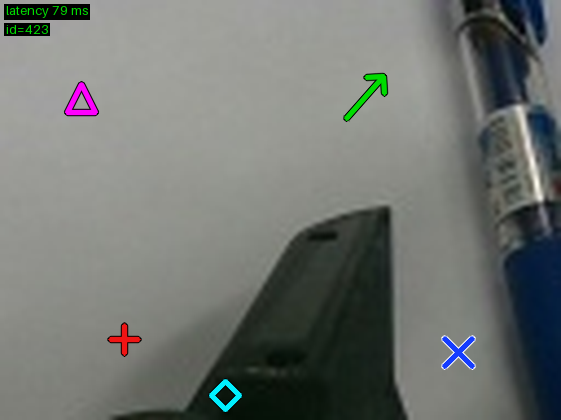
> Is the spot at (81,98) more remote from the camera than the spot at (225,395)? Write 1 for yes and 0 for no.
1
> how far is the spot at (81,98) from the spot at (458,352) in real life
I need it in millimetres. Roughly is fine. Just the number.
64
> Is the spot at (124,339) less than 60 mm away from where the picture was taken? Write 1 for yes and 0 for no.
0
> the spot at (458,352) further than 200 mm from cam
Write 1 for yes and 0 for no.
0
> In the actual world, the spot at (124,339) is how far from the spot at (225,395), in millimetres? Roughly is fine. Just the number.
55
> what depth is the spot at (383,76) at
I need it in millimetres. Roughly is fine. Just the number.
142
